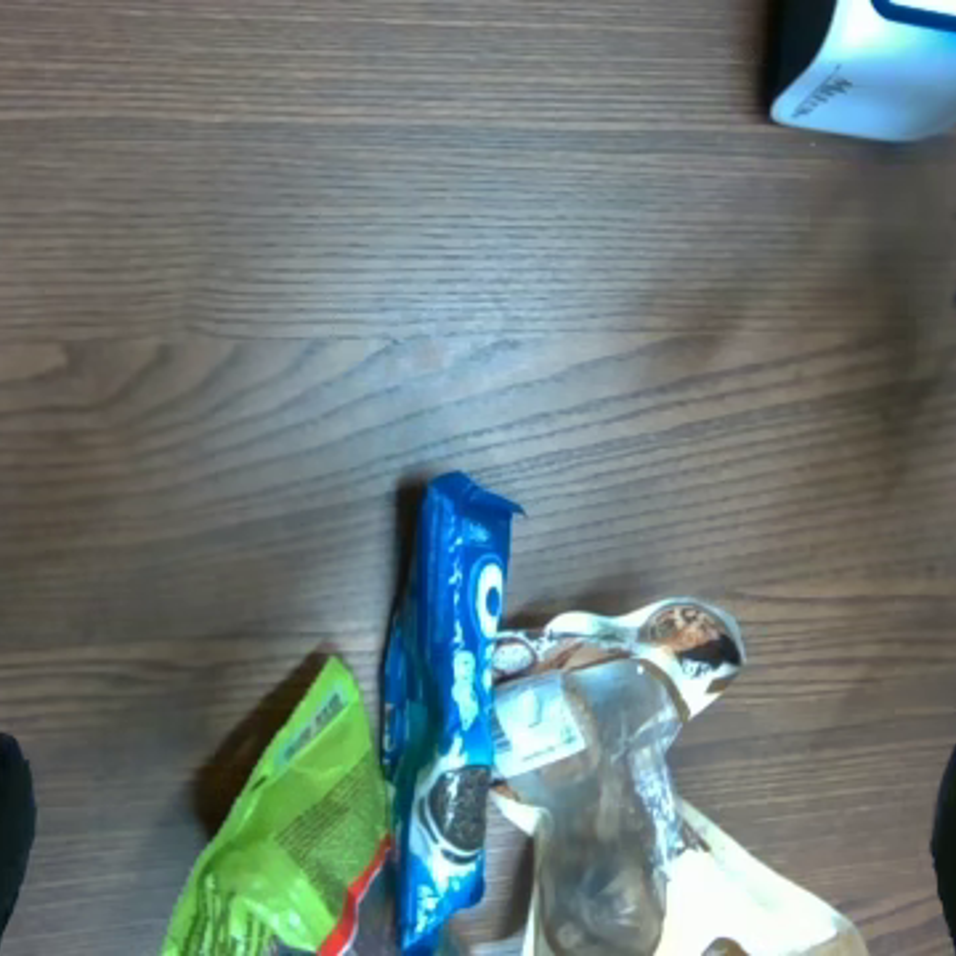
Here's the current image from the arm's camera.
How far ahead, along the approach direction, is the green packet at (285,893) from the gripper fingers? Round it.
0.14 metres along the approach axis.

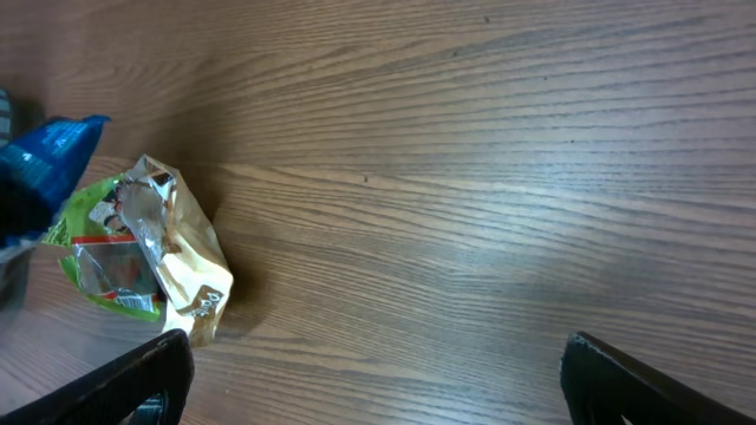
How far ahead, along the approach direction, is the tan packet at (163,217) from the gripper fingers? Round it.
0.26 metres along the approach axis.

